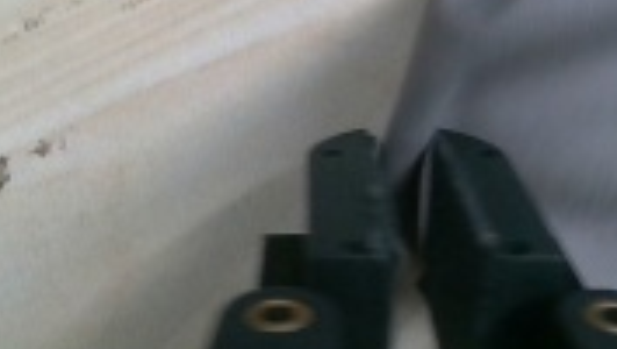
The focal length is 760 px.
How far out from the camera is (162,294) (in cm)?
12.1

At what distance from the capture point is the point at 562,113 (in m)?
0.136

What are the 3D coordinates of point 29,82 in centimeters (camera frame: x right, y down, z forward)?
(-4.8, -1.6, 13.2)

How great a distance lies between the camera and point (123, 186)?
12.7cm

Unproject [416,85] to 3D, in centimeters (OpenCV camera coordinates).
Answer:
(1.8, -1.5, 12.5)

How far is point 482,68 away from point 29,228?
3.13 inches

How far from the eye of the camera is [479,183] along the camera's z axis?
0.091 meters

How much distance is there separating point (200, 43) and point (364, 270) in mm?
77

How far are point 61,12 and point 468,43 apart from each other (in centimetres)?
7.4

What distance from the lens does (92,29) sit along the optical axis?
0.456 ft

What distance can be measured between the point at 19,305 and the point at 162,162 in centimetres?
3.2

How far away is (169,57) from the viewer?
13.9cm

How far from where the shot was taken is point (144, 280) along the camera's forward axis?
12.1cm

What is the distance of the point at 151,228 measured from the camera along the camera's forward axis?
0.410 feet

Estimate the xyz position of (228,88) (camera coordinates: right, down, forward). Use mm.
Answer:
(-15, -16, 138)

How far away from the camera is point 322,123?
0.138 m

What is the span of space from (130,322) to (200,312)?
0.42 inches
